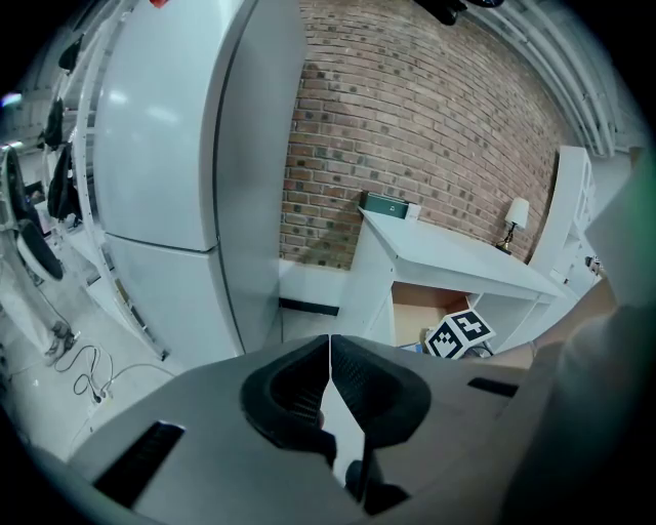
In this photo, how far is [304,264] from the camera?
98.6cm

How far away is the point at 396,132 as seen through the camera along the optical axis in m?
0.626

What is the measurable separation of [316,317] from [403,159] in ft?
3.770

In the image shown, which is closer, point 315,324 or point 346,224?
point 346,224

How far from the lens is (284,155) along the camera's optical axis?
23.80 inches

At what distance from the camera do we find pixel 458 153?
2.101 feet

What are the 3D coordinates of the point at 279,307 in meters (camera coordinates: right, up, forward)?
(-0.387, -0.343, 1.086)

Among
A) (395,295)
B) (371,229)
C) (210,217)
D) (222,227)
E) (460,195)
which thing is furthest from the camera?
(460,195)

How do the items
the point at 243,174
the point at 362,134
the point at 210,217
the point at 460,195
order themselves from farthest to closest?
the point at 460,195 > the point at 362,134 > the point at 243,174 > the point at 210,217

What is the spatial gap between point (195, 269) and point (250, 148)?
0.330 m

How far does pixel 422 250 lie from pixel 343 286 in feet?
2.544

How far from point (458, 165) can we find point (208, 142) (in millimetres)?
1139

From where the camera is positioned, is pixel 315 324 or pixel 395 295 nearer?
pixel 395 295

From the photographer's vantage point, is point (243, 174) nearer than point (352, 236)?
Yes

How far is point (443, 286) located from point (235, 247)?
538 mm

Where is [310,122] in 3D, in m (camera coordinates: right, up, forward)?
(-0.107, 0.689, 0.614)

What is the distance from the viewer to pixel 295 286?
1.045 metres

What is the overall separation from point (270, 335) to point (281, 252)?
535mm

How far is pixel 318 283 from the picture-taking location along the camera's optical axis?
1033 millimetres

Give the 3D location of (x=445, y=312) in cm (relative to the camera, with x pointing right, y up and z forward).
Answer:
(41.9, -19.0, 48.0)

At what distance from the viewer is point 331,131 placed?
2.089 ft

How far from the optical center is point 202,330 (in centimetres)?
34.5

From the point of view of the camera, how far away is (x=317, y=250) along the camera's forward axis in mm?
943
